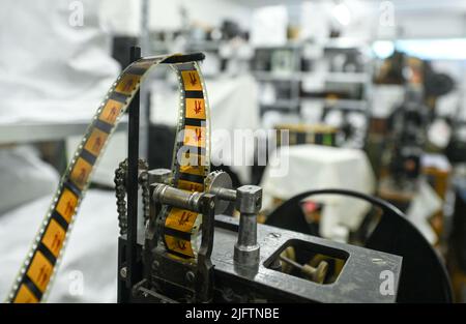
Where along the depth axis is the black vertical post near column 133, row 183, counting from the camera in mm?
=> 393 millimeters
Where along the depth axis is the spot at pixel column 211, row 187, counting from the camera in mm?
=> 389 millimeters
Where along the depth axis is the spot at pixel column 132, row 162, counting from the camera in mm?
=> 388 millimeters
Where along the depth axis is the spot at pixel column 113, row 109, counting from the camera in mm?
=> 375 millimeters
Where along the depth axis is the spot at pixel column 211, row 175, counting from the camera in mm?
=> 391 millimeters
need distance the black vertical post near column 133, row 183 to the spot at pixel column 211, row 187
Report lengths in mm.
=> 55 millimeters
How far is the spot at pixel column 211, row 175 to the spot at pixel column 132, row 162 in mm?
=> 56 millimeters
